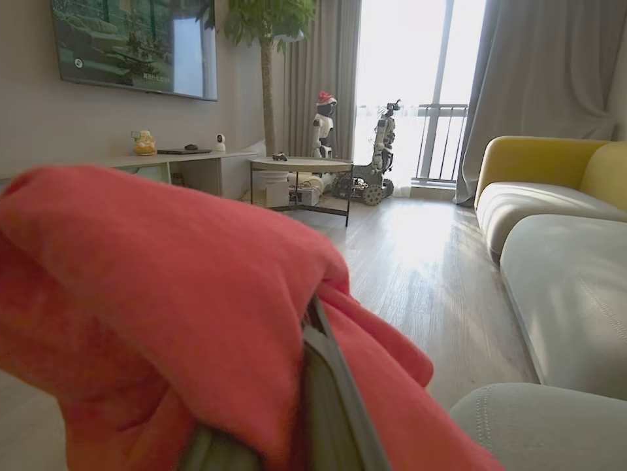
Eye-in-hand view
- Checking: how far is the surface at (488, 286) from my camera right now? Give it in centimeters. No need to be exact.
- 155 centimeters
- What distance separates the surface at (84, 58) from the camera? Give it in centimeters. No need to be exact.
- 158 centimeters
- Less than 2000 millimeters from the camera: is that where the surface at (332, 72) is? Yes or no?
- No
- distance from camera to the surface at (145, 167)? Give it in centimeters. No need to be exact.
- 165 centimeters
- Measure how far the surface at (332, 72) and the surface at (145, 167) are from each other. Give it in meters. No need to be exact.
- 2.70 meters
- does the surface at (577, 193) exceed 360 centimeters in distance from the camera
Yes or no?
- No
